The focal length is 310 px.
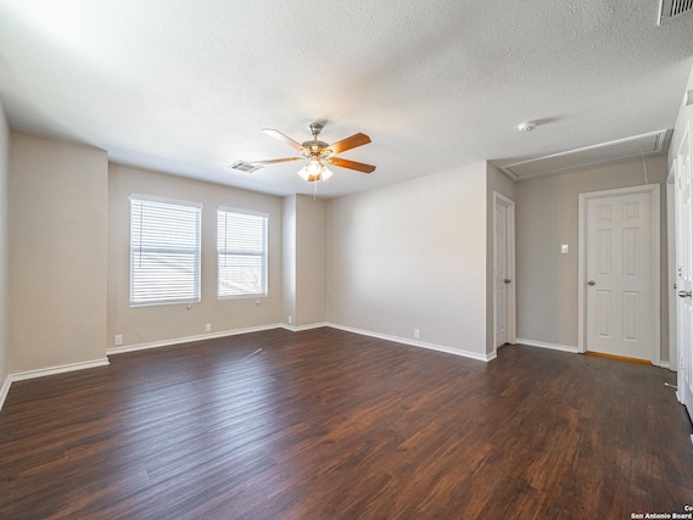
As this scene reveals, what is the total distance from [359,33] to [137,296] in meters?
4.50

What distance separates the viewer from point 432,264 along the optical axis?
4.63m

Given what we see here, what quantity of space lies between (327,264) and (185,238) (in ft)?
8.85

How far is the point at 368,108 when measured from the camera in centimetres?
269

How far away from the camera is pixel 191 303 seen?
4984 mm

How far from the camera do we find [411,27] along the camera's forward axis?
1.78m

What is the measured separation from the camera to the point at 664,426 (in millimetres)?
2365

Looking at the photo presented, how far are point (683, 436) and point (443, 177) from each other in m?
3.52

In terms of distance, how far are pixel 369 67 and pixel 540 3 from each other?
1.00 metres

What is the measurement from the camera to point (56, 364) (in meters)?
3.47

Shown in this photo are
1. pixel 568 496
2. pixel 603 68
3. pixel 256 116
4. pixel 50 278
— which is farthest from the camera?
pixel 50 278

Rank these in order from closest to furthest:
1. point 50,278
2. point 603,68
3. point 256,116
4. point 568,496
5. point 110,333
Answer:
point 568,496 → point 603,68 → point 256,116 → point 50,278 → point 110,333

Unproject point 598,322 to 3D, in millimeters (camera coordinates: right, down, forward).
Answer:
(3489, 860, 4236)

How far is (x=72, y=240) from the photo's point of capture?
3567 mm

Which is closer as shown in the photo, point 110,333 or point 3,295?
point 3,295

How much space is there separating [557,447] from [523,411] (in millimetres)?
532

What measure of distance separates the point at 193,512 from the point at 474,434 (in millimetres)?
1881

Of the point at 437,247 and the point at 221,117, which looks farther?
the point at 437,247

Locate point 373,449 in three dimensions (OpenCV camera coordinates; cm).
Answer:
(18, 129, 208)

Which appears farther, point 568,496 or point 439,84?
point 439,84

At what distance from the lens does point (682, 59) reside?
79.9 inches

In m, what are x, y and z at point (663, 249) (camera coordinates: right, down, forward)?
(3.92, -0.14, 3.79)

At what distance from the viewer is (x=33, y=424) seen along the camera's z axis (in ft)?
7.81
